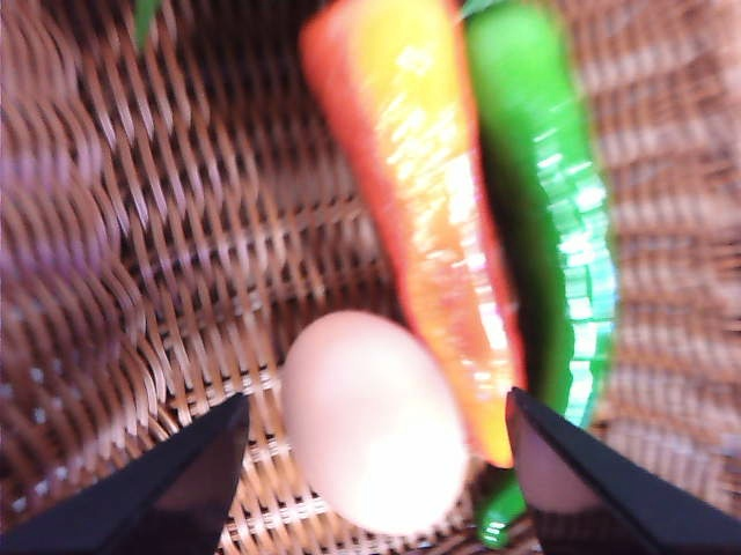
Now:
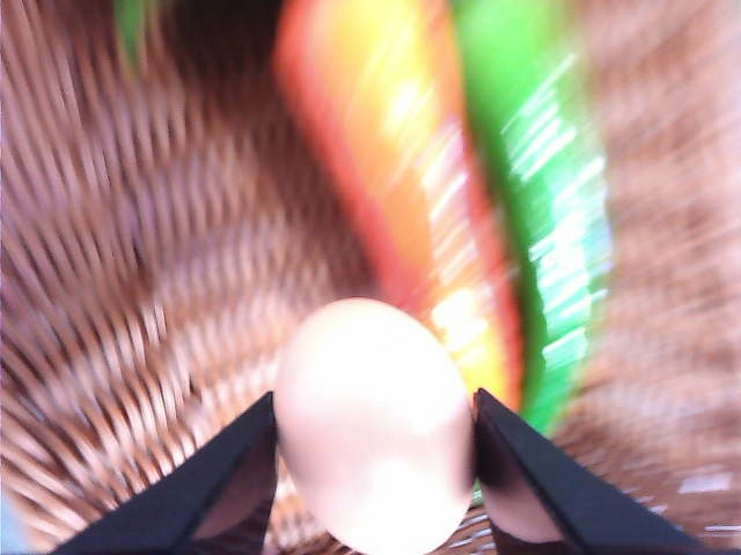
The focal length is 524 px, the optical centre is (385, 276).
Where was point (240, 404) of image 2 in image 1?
hidden
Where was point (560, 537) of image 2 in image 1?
on the gripper
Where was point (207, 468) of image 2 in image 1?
on the gripper
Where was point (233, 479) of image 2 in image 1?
on the gripper
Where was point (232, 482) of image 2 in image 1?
on the gripper
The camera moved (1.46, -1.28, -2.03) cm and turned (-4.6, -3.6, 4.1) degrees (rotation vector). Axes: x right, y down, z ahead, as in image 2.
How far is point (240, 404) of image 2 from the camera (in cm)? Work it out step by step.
In image 1: hidden, so can't triangulate
Depth by eye ≈ 18.2 cm
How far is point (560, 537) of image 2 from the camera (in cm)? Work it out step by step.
In image 1: it moves with the camera, so can't triangulate
Depth by eye ≈ 7.4 cm
